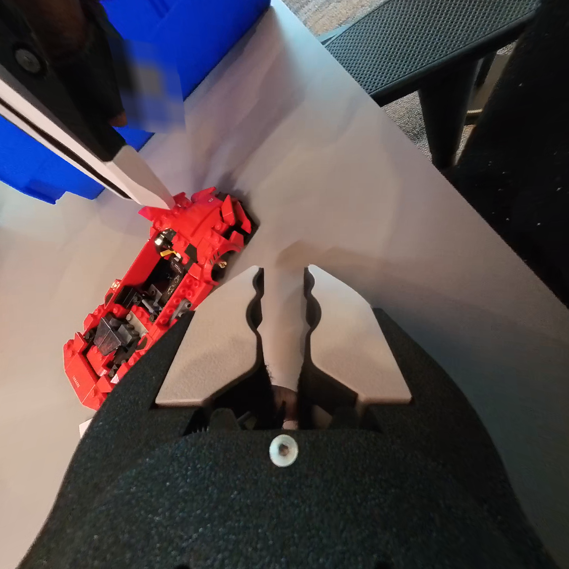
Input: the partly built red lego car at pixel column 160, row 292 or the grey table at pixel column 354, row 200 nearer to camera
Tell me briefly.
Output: The grey table, by the look of it.
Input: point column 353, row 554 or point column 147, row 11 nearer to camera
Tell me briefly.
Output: Point column 353, row 554, by the look of it.
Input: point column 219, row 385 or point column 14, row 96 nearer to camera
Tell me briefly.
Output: Point column 219, row 385, by the look of it.
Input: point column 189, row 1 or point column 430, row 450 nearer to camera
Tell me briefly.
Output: Point column 430, row 450, by the look of it.
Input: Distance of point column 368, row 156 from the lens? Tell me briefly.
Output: 154 mm or so.
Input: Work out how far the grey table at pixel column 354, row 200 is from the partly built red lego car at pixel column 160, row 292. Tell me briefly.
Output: Estimated: 158 mm.
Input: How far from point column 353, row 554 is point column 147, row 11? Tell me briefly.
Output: Somewhere around 306 mm.
